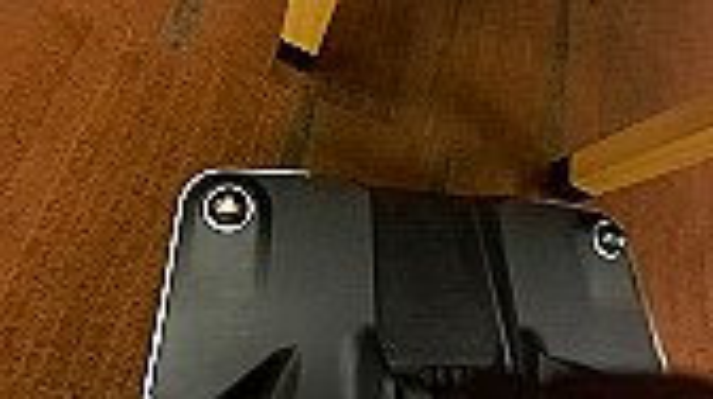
| the wooden floor at (95, 159) depth | 26.7 inches |
| depth of the point at (473, 70) | 39.1 inches |
| depth to the point at (328, 159) | 31.6 inches |
| the point at (617, 44) distance from lens | 46.8 inches |
